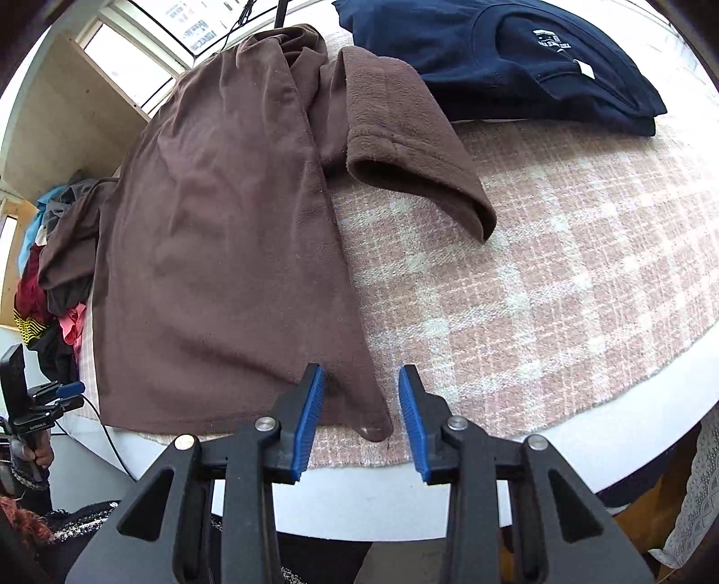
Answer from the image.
Estimate the true distance between the surface at (423, 303) and the surface at (476, 90). Reply in plain English. -> It comes to 136mm.
Estimate the true distance between the surface at (279, 258) and the surface at (132, 403). Reply in plain English. -> It comes to 275mm.
Estimate the true distance between the surface at (289, 141) and the surface at (394, 163). Reply in plain English. -> It comes to 132mm.
Quick one: the surface at (394, 163) or the surface at (423, 303), which is farther out from the camera? Reply in plain English. -> The surface at (423, 303).
What's the distance from my viewpoint to the surface at (132, 403)? Reply in plain English. -> It's 234mm away.
What distance is the surface at (476, 90) from the camera at? Reply in plain English. -> Somewhere near 120mm.
How far into the scene is the surface at (503, 150), counting from the camera? Reply in plain English. -> About 154mm from the camera.
